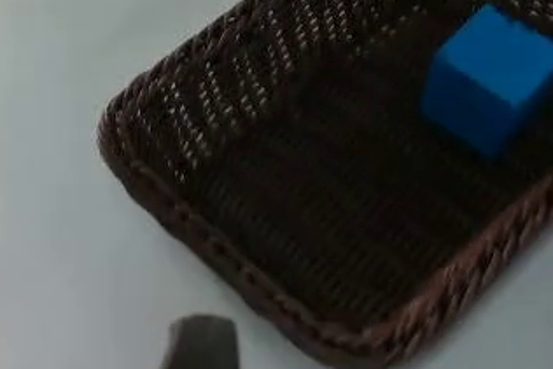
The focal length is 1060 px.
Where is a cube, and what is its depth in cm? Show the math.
Location: (494, 77)
Edge pixels: (450, 134), (523, 25)
Span in pixels = √((523 − 450)² + (134 − 25)²) = 131 px
True span ≈ 7.0 cm
Distance = focal length × true span / span in pixels = 1060 × 7.0 / 131 = 56.6 cm
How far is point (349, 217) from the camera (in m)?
0.562
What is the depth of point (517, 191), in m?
0.570
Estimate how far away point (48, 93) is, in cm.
63.5
